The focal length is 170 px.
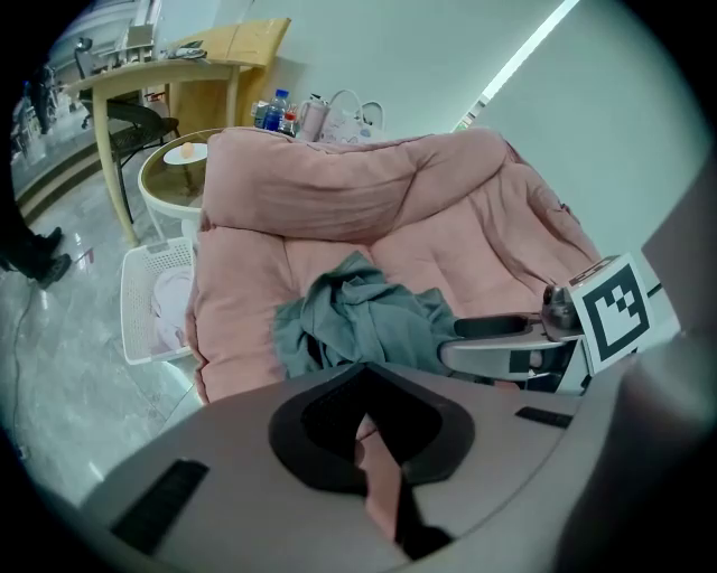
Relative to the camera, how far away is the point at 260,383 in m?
0.199

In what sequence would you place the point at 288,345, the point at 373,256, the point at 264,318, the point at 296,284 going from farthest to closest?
the point at 373,256 → the point at 296,284 → the point at 264,318 → the point at 288,345

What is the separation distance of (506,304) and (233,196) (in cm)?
54.4

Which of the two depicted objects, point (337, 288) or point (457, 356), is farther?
point (337, 288)

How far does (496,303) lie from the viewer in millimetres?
302

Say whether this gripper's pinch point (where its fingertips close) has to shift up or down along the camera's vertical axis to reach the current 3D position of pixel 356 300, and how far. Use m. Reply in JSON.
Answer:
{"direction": "up", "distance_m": 0.028}

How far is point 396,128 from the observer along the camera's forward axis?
0.636 meters

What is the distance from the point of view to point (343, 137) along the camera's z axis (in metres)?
0.597

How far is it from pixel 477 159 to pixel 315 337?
20.56 inches

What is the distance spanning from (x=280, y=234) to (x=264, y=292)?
0.110 meters

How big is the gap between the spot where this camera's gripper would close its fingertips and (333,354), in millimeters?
117

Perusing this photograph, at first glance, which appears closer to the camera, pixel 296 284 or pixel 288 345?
pixel 288 345

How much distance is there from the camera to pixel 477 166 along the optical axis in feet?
1.038

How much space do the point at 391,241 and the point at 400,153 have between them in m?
0.201

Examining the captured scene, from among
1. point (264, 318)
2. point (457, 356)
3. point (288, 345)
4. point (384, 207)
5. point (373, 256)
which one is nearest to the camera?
point (457, 356)

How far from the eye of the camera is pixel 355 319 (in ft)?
0.755

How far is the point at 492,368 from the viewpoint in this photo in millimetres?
101

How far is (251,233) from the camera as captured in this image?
0.826 ft

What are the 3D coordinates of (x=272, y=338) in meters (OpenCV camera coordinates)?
(-0.134, 0.085, 0.237)

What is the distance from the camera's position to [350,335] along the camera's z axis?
0.727ft

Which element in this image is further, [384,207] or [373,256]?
[373,256]

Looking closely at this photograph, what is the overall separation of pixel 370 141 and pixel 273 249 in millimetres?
673

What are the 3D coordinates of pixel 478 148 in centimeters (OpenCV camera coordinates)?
(29.6, -33.9, 30.2)

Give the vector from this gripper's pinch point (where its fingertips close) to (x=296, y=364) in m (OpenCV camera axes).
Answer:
(-0.089, 0.049, 0.086)

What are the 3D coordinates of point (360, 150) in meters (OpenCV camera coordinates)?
(0.000, -0.272, 0.293)

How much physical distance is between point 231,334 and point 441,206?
49.7 centimetres

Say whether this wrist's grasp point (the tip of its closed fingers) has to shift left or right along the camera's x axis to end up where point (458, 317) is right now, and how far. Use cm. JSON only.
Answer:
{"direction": "right", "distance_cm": 20.2}
